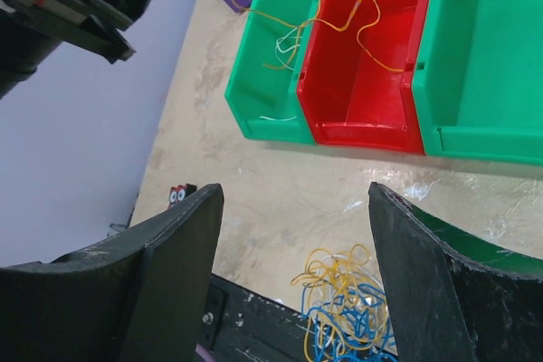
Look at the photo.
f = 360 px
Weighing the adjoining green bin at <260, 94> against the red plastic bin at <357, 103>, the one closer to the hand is the red plastic bin.
